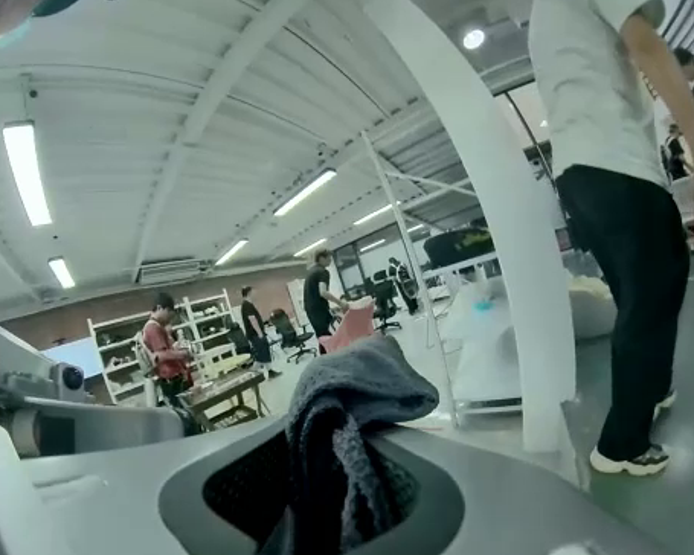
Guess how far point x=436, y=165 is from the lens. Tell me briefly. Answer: Somewhere near 1.91 meters.
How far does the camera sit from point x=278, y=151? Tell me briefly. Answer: Estimated at 2.59 meters.
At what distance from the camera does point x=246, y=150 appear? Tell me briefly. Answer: Somewhere near 2.33 meters.
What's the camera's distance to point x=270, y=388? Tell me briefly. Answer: 3.11 meters, roughly.
